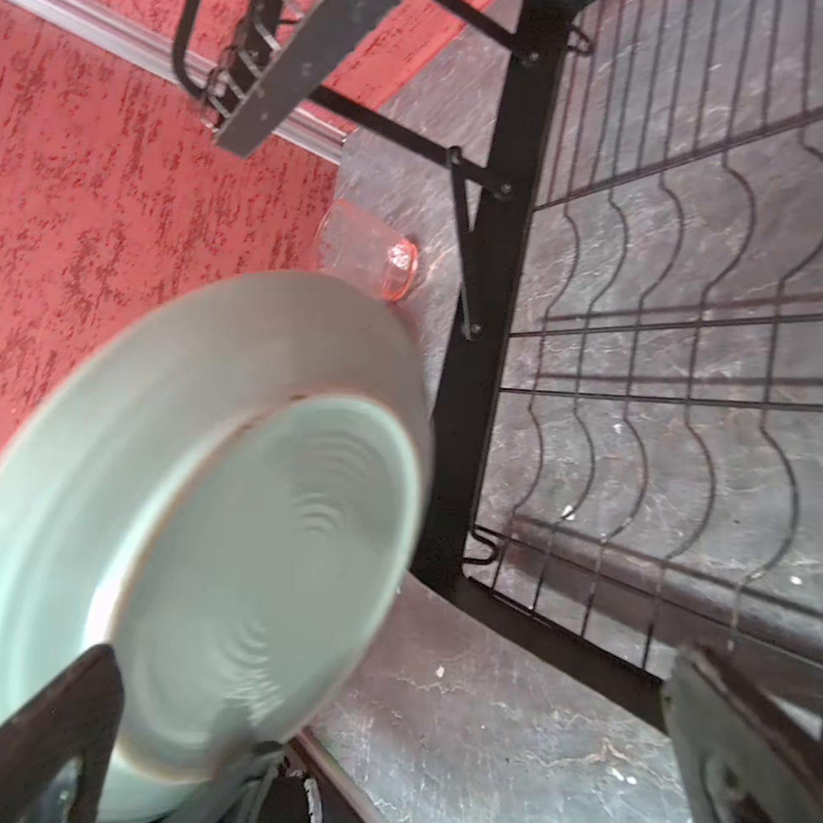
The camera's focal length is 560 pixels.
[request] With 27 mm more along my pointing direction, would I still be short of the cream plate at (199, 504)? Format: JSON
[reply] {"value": true}
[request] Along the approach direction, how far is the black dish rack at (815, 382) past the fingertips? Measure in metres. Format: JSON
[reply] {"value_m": 0.141}
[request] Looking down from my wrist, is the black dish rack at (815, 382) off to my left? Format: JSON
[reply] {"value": false}
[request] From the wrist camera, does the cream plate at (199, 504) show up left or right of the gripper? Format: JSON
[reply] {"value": "left"}
